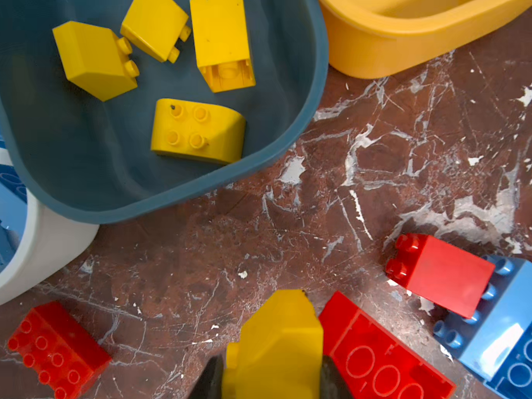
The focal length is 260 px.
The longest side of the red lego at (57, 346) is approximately 6 cm.
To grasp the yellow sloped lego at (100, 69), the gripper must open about 4 cm.
